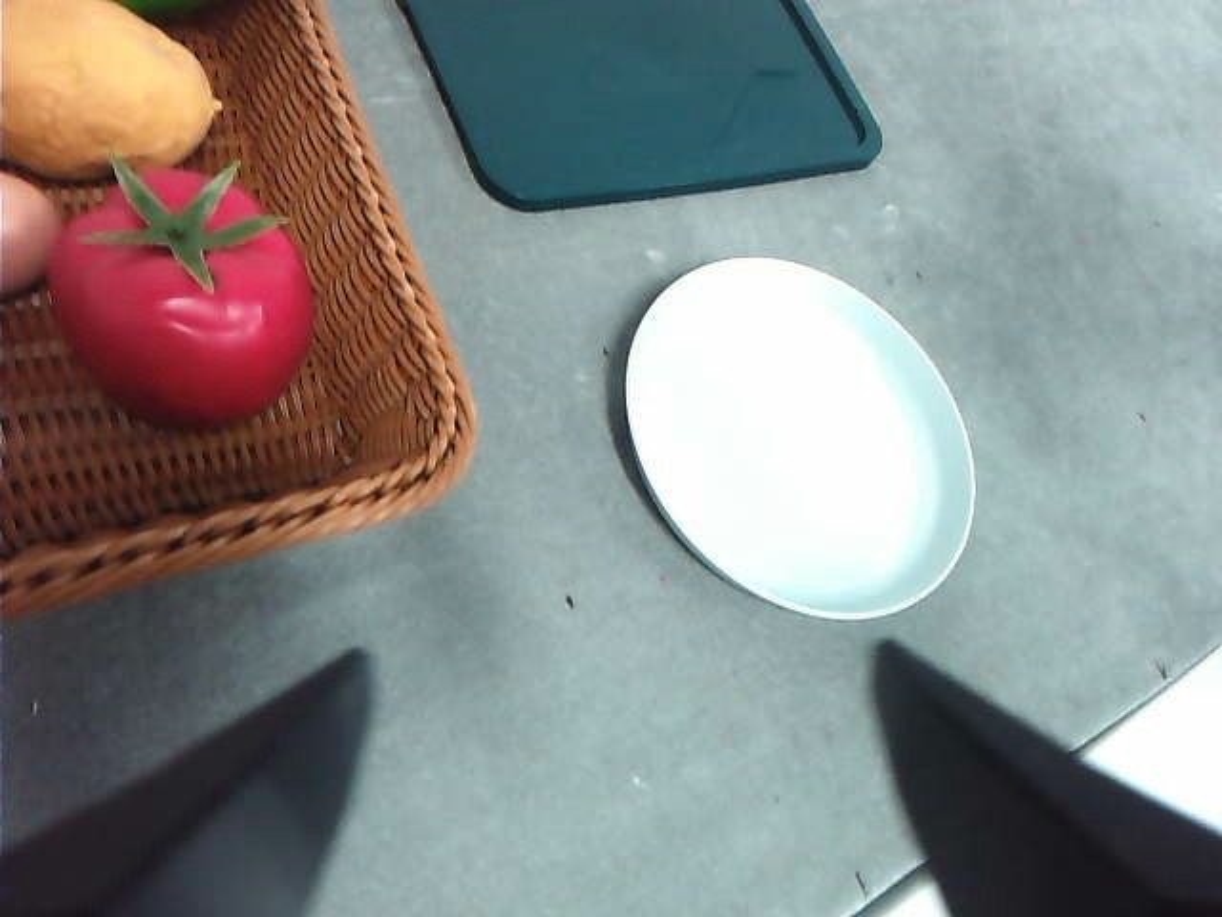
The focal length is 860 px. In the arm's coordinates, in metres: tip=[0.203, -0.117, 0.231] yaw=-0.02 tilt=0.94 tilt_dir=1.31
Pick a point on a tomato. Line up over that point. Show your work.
Tomato: at (180, 285)
Spot straight below the gripper: (434, 851)
Gap right in the picture ≈ -0.104 m
Gap up in the picture ≈ 0.141 m
Picture right, in the arm's axes = (cos(yaw), sin(yaw)) = (cos(-0.02), sin(-0.02)) = (1.000, -0.020)
Picture up, in the arm's axes = (-sin(yaw), cos(yaw)) = (0.020, 1.000)
Move = gap right * picture right + gap up * picture up = -0.104 * (1.000, -0.020) + 0.141 * (0.020, 1.000) = (-0.101, 0.143) m
Goal = tip + move = (0.203, -0.117) + (-0.101, 0.143) = (0.102, 0.026) m
Distance to move = sqrt((-0.101)^2 + 0.143^2) = 0.175 m
Lined up before moving (within 0.02 m)? 0.175 >= 0.02, so no
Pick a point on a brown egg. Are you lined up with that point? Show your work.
Brown egg: at (27, 211)
Spot straight below the gripper: (434, 851)
Gap right in the picture ≈ -0.164 m
Gap up in the picture ≈ 0.183 m
Picture right, in the arm's axes = (cos(yaw), sin(yaw)) = (cos(-0.02), sin(-0.02)) = (1.000, -0.020)
Picture up, in the arm's axes = (-sin(yaw), cos(yaw)) = (0.020, 1.000)
Move = gap right * picture right + gap up * picture up = -0.164 * (1.000, -0.020) + 0.183 * (0.020, 1.000) = (-0.160, 0.186) m
Goal = tip + move = (0.203, -0.117) + (-0.160, 0.186) = (0.043, 0.069) m
Distance to move = sqrt((-0.160)^2 + 0.186^2) = 0.245 m
Lined up (within 0.02 m)? 0.245 >= 0.02, so no
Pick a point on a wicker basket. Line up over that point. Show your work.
Wicker basket: at (111, 501)
Spot straight below the gripper: (434, 851)
Gap right in the picture ≈ -0.123 m
Gap up in the picture ≈ 0.104 m
Picture right, in the arm's axes = (cos(yaw), sin(yaw)) = (cos(-0.02), sin(-0.02)) = (1.000, -0.020)
Picture up, in the arm's axes = (-sin(yaw), cos(yaw)) = (0.020, 1.000)
Move = gap right * picture right + gap up * picture up = -0.123 * (1.000, -0.020) + 0.104 * (0.020, 1.000) = (-0.121, 0.106) m
Goal = tip + move = (0.203, -0.117) + (-0.121, 0.106) = (0.082, -0.011) m
Distance to move = sqrt((-0.121)^2 + 0.106^2) = 0.161 m
Lined up before moving (within 0.02 m)? 0.161 >= 0.02, so no
